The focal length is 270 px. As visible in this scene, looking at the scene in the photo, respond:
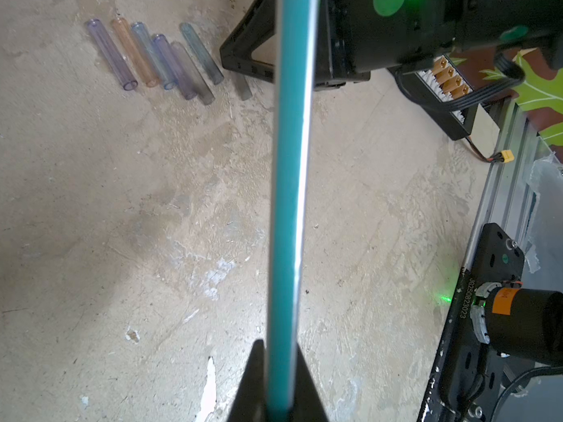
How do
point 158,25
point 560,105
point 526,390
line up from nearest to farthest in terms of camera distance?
point 158,25, point 526,390, point 560,105

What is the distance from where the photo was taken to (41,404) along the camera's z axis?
15.0cm

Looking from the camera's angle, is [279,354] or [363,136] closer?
[279,354]

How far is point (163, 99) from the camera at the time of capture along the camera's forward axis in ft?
0.654

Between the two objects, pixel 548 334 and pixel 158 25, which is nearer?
pixel 158 25

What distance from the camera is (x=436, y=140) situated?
1.076ft

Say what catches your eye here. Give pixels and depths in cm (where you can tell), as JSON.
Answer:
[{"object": "black base plate", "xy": [467, 297], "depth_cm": 30.6}, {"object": "teal pencil", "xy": [293, 152]}]

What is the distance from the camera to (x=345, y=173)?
0.263 meters

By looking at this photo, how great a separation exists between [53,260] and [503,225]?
1.521 feet

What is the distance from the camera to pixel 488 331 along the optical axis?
28.4 centimetres

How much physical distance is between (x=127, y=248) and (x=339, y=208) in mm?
174

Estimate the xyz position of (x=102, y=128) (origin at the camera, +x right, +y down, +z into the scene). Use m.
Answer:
(-0.121, -0.052, 0.180)

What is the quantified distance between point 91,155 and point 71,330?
102mm

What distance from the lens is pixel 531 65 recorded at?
14.67 inches

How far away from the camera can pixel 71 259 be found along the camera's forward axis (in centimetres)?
16.4

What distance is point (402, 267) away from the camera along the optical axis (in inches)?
10.93

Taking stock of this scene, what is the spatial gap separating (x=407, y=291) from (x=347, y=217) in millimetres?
95

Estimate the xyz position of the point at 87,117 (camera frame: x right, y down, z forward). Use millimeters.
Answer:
(-129, -58, 177)
